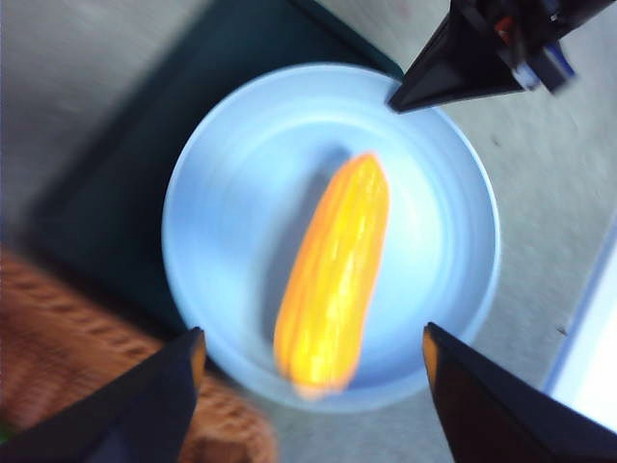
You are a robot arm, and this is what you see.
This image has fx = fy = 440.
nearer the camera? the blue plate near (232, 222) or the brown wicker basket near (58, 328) It looks like the brown wicker basket is nearer.
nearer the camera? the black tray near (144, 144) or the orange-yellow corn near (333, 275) It looks like the orange-yellow corn is nearer.
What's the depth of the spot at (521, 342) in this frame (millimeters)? Roughly 351 millimeters.
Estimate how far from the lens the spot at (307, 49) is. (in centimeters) 34.5 centimeters or so.
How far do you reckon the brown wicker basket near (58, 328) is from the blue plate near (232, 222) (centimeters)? Around 11.5 centimeters.
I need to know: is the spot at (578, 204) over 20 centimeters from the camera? yes
